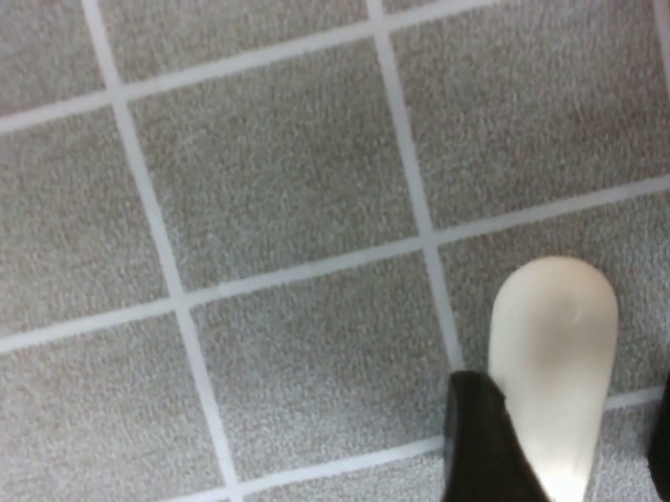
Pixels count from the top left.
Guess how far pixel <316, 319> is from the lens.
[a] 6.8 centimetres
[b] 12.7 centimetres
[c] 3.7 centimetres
[b]
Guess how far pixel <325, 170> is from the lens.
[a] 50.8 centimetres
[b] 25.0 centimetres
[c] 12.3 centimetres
[c]
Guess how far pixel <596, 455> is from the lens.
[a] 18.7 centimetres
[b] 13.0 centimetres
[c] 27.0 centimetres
[b]
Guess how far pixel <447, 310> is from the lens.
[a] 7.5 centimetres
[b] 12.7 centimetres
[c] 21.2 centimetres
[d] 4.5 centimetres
[b]
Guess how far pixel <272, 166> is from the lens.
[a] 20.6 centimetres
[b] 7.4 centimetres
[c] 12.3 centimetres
[c]
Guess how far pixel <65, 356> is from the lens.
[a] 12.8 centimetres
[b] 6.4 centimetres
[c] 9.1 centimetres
[a]
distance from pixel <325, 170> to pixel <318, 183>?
0.3 centimetres.
